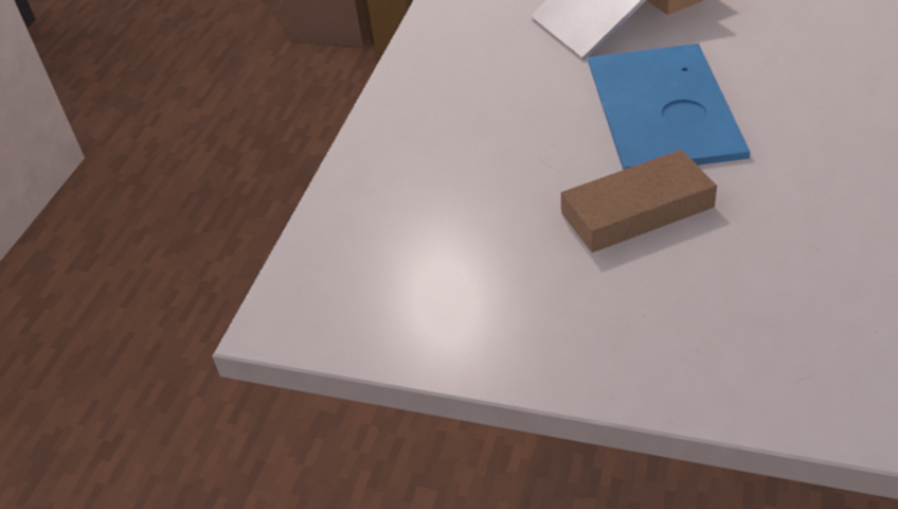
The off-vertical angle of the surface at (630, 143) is 90°.
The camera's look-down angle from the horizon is 44°.
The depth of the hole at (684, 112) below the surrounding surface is 0.4 centimeters.
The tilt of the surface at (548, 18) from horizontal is 29°.
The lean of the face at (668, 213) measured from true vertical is 0°.
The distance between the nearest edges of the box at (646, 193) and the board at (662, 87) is 0.4 centimeters.
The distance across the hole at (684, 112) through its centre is 4.3 centimeters.
